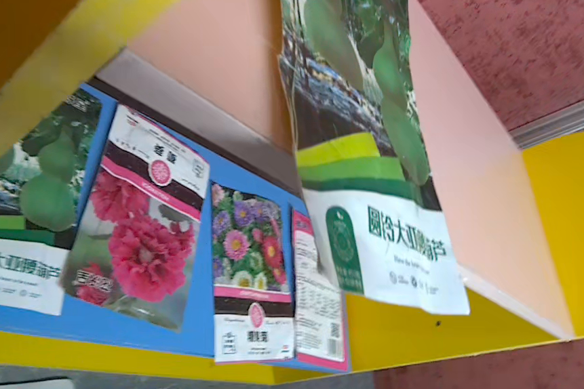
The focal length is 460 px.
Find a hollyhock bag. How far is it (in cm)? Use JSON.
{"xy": [128, 270], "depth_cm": 37.3}
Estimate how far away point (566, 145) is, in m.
0.51
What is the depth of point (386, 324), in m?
0.58
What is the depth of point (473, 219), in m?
0.28
